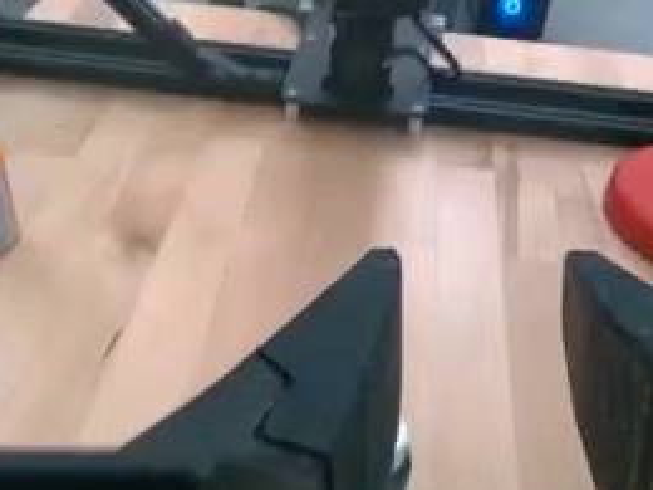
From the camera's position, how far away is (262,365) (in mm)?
76

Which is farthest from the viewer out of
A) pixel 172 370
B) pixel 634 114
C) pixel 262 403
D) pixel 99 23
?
pixel 99 23

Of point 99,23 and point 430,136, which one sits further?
point 99,23

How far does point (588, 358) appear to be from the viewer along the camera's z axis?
3.64 inches

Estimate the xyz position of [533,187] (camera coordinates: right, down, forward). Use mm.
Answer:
(169, -47, 652)

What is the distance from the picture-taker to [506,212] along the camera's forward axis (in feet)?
2.046

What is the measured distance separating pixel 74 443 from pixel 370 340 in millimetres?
407

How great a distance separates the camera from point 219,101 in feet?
2.382

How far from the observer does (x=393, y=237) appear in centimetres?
59.3

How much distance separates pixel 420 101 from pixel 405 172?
0.251 ft

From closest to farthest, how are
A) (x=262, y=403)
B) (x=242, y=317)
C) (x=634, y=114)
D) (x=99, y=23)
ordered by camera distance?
(x=262, y=403) < (x=242, y=317) < (x=634, y=114) < (x=99, y=23)

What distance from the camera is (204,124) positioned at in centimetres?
69.6

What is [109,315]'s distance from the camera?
1.715 feet

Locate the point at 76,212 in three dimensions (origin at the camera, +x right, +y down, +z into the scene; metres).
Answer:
(-0.177, -0.025, 0.599)

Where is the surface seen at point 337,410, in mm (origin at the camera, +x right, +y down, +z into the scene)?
(1, 13, 68)

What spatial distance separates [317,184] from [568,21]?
262.4 cm

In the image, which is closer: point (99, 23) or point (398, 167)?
point (398, 167)

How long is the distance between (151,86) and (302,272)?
0.271 metres

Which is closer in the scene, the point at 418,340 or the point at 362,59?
the point at 418,340

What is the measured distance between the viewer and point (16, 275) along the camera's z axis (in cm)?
54.7

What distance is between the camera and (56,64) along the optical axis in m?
0.733

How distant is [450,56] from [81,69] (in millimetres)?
337

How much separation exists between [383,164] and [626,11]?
2.772 m
